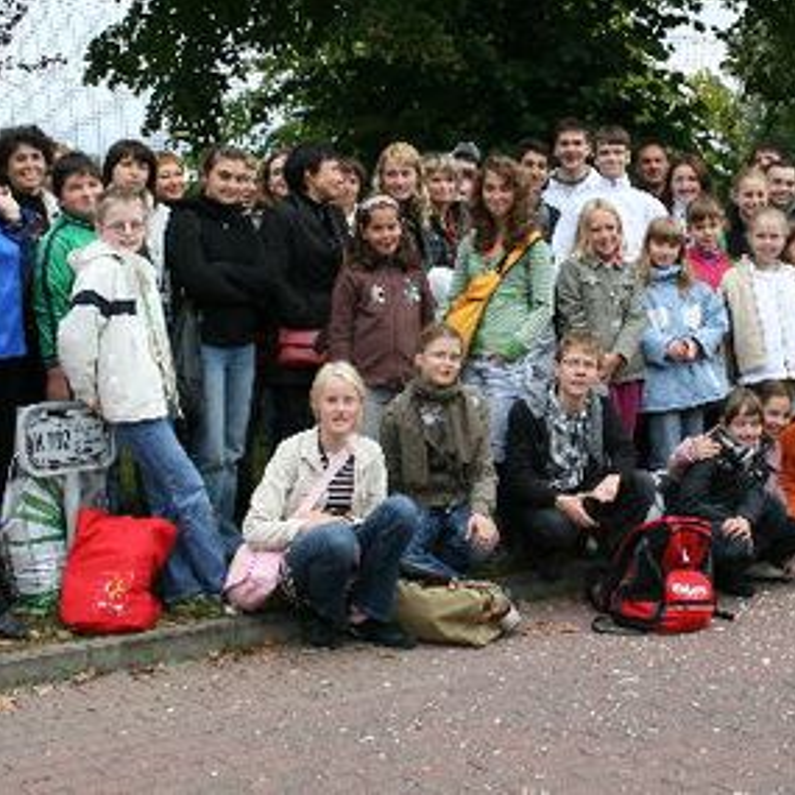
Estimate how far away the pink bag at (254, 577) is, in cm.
725.0
